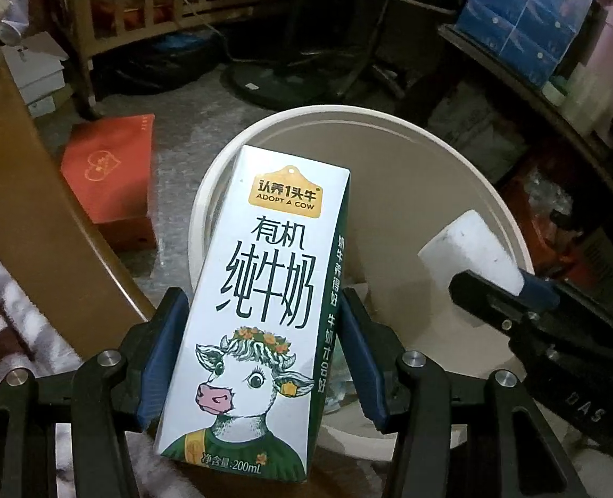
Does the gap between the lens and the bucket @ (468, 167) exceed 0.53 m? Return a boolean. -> False
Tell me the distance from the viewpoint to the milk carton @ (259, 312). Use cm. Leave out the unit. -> 9.9
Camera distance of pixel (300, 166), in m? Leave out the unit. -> 0.125
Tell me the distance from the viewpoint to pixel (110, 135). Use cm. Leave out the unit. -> 61.0
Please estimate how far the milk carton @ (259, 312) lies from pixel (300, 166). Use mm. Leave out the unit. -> 59
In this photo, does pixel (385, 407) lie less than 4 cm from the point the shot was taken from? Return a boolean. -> False
